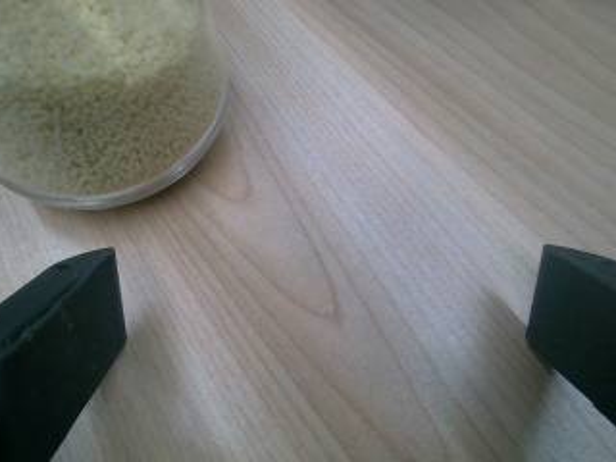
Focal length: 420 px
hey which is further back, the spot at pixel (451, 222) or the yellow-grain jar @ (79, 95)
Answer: The spot at pixel (451, 222).
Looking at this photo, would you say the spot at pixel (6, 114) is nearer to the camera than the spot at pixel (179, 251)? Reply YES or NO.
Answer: YES.
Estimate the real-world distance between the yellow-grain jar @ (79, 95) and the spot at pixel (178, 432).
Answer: 0.084 m.
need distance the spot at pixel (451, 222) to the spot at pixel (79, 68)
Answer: 0.109 m.
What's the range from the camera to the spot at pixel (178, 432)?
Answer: 0.101 m.
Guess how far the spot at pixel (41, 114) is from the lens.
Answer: 0.093 m.
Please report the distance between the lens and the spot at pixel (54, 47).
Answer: 0.088 m.
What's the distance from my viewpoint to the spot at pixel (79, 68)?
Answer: 0.091 m.
